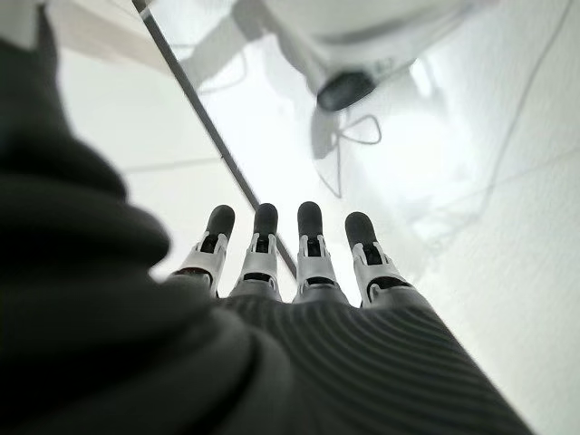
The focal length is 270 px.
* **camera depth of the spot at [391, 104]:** 52.2 cm
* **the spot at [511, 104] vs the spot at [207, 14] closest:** the spot at [511, 104]
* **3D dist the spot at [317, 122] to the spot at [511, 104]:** 33.6 cm
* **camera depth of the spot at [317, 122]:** 58.3 cm
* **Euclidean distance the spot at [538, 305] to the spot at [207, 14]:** 91.7 cm
